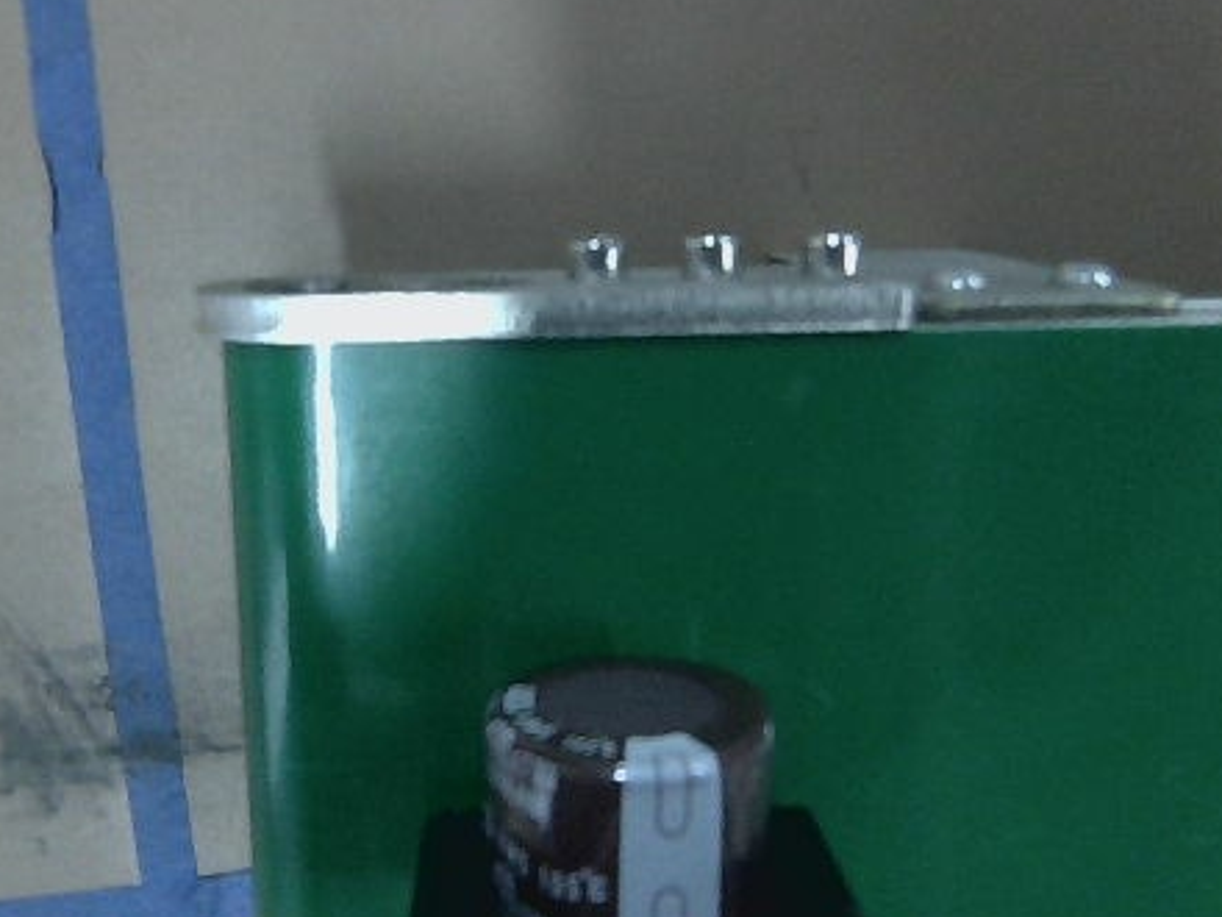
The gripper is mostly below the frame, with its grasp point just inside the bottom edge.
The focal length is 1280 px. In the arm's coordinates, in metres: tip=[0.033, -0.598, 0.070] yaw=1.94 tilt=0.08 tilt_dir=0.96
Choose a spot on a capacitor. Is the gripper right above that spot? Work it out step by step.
Capacitor: at (629, 768)
Spot straight below the gripper: (615, 888)
Offset right in the image ~ -0.002 m
Offset up in the image ~ 0.029 m
Image right, in the arm's axes = (cos(yaw), sin(yaw)) = (cos(1.94), sin(1.94)) = (-0.361, 0.933)
Image up, in the arm's axes = (-sin(yaw), cos(yaw)) = (-0.933, -0.361)
Move = offset right * image right + offset up * image up = -0.002 * (-0.361, 0.933) + 0.029 * (-0.933, -0.361) = (-0.026, -0.012) m
Goal = tip + move = (0.033, -0.598) + (-0.026, -0.012) = (0.007, -0.610) m
Distance to move = sqrt((-0.026)**2 + (-0.012)**2) = 0.029 m
Lined up (within 0.02 m)? 0.029 >= 0.02, so no
